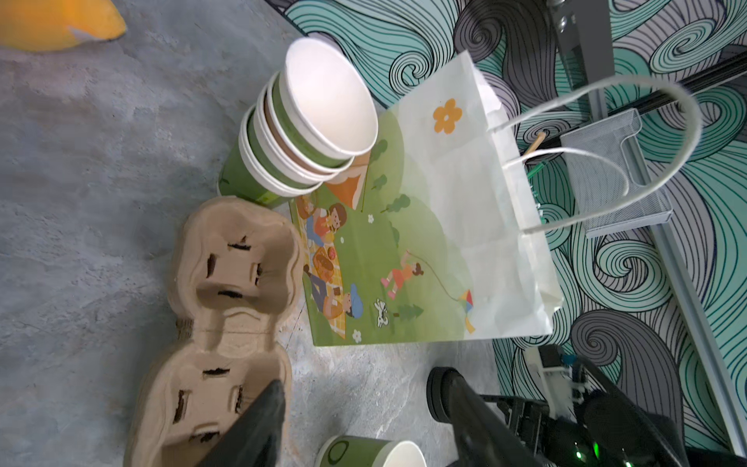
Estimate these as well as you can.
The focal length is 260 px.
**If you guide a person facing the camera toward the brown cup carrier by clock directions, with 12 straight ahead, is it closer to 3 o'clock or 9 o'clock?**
3 o'clock

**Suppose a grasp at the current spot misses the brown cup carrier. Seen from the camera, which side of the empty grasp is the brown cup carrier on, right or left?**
left

